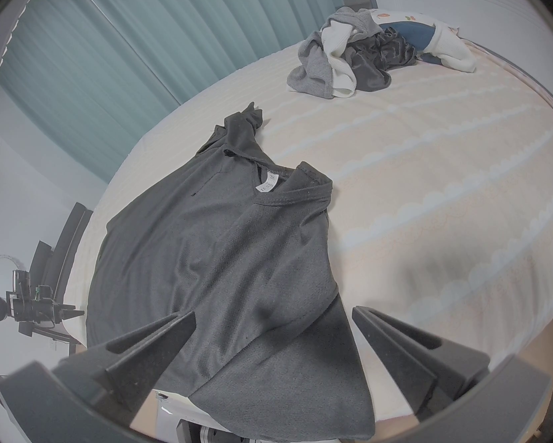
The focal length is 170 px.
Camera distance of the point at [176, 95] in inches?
45.9 inches
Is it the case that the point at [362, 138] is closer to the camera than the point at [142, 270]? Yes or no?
yes
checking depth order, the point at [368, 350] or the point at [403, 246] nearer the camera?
the point at [368, 350]
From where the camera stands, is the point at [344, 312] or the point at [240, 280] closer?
the point at [344, 312]
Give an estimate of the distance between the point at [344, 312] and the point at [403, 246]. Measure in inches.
2.8 inches
